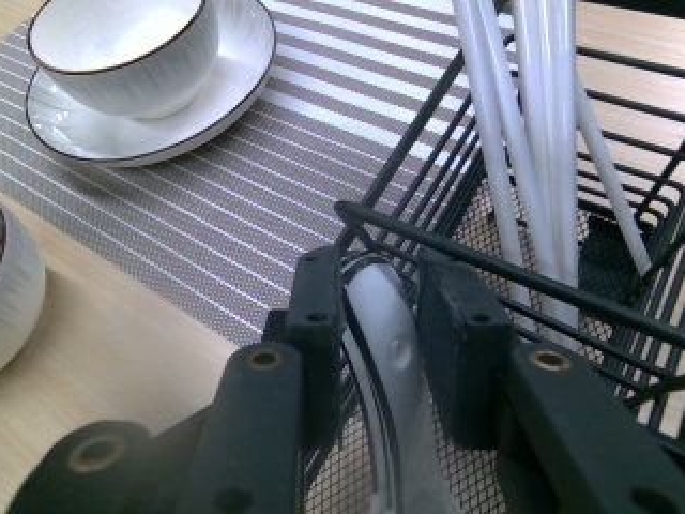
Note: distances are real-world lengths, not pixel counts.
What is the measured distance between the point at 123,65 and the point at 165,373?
169 mm

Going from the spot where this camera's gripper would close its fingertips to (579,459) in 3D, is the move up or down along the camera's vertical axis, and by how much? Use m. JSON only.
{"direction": "down", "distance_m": 0.017}

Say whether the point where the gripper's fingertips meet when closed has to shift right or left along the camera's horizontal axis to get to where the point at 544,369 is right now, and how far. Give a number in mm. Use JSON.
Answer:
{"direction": "right", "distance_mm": 23}

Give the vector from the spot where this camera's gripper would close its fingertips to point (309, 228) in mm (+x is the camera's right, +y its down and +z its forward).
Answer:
(-27, -23, 159)

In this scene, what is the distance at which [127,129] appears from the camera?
327mm

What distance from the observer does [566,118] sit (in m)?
0.14

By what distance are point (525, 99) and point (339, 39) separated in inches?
9.79

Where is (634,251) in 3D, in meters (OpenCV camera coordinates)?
(0.103, -0.002, 0.164)

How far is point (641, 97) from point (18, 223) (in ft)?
1.19

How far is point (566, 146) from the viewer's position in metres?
0.14

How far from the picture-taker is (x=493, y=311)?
7.9 cm

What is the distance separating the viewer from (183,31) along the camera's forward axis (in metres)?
0.26

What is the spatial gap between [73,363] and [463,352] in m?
0.24

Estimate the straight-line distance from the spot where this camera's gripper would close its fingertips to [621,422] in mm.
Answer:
63

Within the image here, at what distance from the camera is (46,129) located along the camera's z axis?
30.6cm

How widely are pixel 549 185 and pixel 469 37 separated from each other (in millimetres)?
49

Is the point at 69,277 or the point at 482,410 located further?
the point at 69,277

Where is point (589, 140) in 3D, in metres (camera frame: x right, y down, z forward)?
(0.084, -0.040, 0.159)

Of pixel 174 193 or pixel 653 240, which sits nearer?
pixel 653 240

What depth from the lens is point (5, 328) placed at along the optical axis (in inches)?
8.39

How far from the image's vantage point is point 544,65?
0.454 ft

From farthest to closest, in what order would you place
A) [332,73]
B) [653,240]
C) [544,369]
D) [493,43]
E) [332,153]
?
[332,73], [332,153], [653,240], [493,43], [544,369]

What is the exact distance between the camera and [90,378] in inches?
9.59

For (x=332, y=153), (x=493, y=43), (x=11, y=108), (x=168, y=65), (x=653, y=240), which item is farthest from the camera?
(x=11, y=108)

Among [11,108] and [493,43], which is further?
[11,108]

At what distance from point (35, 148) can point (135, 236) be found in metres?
0.13

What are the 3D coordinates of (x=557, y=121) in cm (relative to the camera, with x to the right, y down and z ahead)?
(6.4, -4.1, 13.9)
